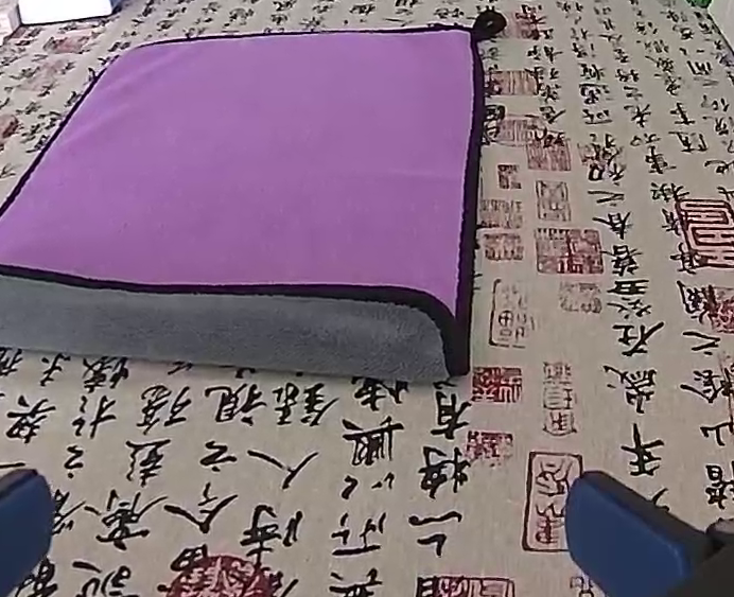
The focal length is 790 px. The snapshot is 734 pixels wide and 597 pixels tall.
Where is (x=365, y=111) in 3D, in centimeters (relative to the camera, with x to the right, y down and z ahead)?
(0.0, -12.2, 50.8)

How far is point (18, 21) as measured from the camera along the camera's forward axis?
0.69 meters

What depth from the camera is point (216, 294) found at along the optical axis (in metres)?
0.39

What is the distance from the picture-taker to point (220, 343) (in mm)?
364

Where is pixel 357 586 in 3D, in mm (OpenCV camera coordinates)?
(-2, 109, 285)

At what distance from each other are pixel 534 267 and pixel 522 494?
13.5 cm

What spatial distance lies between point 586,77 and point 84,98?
1.221 feet

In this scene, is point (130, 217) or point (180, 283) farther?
point (130, 217)

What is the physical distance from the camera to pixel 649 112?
498mm

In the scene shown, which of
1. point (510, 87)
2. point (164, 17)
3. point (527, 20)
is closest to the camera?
point (510, 87)

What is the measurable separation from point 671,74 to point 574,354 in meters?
0.29

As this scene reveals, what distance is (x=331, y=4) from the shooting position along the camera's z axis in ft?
2.14

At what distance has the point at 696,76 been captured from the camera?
0.53m

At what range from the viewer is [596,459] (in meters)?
0.32

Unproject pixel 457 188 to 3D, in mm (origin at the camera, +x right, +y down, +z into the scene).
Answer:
(52, -62, 444)

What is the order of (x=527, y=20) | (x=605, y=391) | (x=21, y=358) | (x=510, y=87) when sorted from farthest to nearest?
1. (x=527, y=20)
2. (x=510, y=87)
3. (x=21, y=358)
4. (x=605, y=391)

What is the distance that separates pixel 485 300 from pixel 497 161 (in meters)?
0.12

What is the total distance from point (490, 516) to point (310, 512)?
72 millimetres

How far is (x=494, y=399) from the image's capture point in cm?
34.3

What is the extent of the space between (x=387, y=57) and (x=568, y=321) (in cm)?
27.9

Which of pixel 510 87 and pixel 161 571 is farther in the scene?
pixel 510 87

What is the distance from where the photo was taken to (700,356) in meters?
0.35
